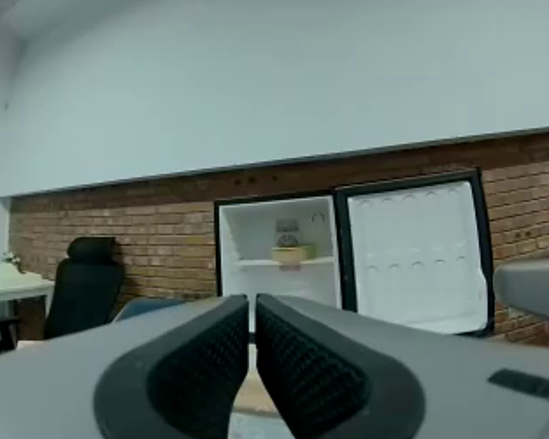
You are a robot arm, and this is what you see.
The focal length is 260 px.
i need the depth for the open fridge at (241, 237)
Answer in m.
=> Around 1.032 m
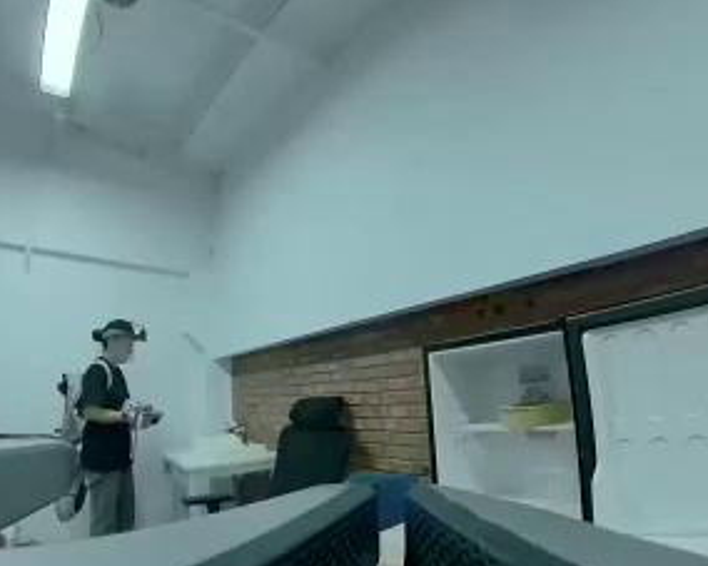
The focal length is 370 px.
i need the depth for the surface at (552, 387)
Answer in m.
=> Around 0.860 m
